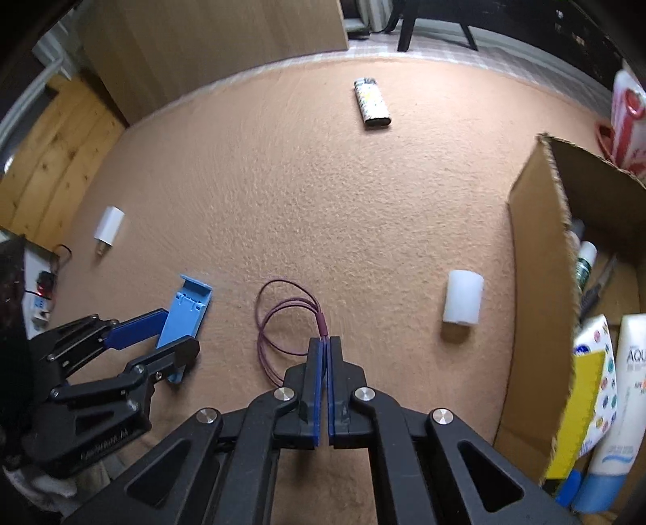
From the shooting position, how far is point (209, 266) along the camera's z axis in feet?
0.578

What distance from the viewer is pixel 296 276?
15.6 centimetres

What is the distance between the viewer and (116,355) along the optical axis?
18.0 centimetres

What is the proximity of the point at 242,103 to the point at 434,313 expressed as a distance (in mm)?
317

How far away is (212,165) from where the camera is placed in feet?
0.706

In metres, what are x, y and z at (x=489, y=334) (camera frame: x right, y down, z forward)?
(0.094, 0.031, 0.117)

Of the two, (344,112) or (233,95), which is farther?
(233,95)

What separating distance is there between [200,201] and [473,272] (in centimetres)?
22.7

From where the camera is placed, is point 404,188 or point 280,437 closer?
point 280,437

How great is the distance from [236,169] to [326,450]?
0.232 metres

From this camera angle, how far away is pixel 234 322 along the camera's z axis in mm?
157

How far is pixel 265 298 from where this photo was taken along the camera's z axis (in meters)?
0.157

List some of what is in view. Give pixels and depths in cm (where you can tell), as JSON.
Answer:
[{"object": "white cap", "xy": [463, 297], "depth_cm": 11.7}, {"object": "box", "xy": [533, 259]}, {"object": "tan cloth", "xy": [283, 182], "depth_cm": 18.3}, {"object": "purple cord", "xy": [283, 319]}]

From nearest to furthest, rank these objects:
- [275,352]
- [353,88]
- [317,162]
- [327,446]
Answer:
[327,446], [275,352], [317,162], [353,88]

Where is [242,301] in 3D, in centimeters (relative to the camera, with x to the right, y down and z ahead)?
(-5.5, 1.4, 16.0)

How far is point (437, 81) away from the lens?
0.187 meters

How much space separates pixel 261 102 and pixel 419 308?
281 millimetres

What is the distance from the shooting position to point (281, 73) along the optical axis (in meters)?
0.255
